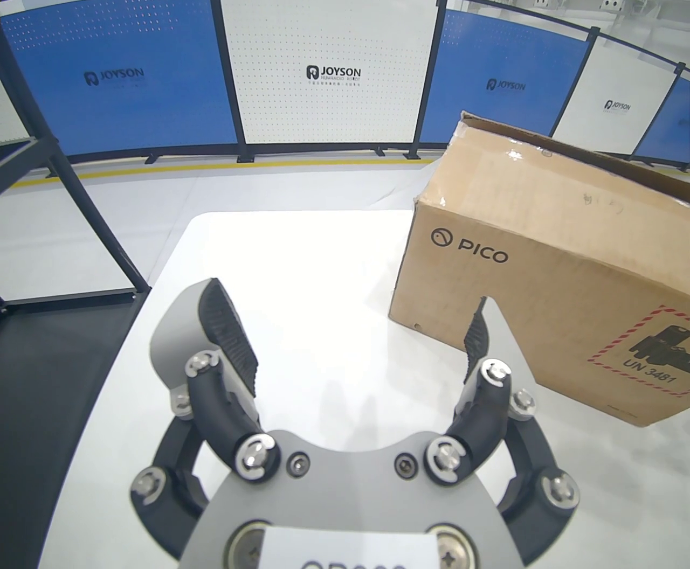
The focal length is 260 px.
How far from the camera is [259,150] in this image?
83.40 inches

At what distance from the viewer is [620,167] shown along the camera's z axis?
0.237 metres

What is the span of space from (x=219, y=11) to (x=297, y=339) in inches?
89.54

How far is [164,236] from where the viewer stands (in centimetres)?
140.1

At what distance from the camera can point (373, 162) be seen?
2.224 m

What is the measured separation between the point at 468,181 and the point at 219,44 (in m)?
2.269

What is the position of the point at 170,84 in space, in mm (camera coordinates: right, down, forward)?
(-1278, -1395, 1690)

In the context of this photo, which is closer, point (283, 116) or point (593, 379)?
point (593, 379)

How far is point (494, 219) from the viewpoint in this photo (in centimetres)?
18.9

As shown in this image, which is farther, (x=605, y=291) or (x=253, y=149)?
(x=253, y=149)

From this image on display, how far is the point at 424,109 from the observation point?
6.885 feet

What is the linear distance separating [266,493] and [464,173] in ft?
0.818

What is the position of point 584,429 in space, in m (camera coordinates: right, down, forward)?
(0.234, 0.148, 0.243)

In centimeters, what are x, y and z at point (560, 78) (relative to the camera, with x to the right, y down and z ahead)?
(180.3, -179.5, 204.6)

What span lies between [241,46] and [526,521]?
2421mm

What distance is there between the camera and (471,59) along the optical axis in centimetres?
188.4

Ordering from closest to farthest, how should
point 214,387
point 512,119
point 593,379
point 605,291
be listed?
point 214,387
point 605,291
point 593,379
point 512,119

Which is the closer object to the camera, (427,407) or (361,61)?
(427,407)

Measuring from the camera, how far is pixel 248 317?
31.6 centimetres

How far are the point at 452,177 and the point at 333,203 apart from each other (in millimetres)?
1597

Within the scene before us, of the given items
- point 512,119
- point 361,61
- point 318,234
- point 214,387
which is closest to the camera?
point 214,387

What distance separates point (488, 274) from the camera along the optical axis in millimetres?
215

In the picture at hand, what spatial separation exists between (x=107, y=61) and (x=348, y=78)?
1625 mm
